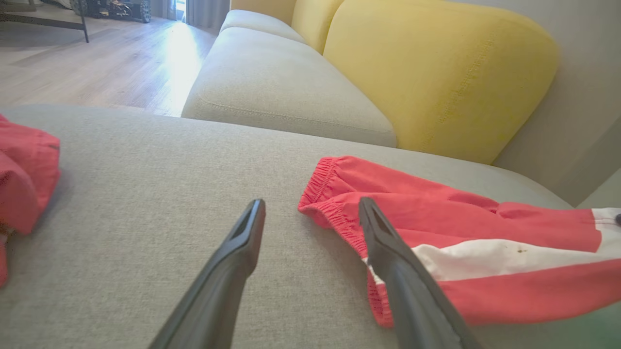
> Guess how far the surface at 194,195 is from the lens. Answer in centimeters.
22.2cm
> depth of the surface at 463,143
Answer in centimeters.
65.2cm
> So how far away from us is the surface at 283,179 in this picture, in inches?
10.8in
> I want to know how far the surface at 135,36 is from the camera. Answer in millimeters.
1927mm
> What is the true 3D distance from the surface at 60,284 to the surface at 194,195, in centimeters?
10.9cm
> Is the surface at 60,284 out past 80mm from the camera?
yep
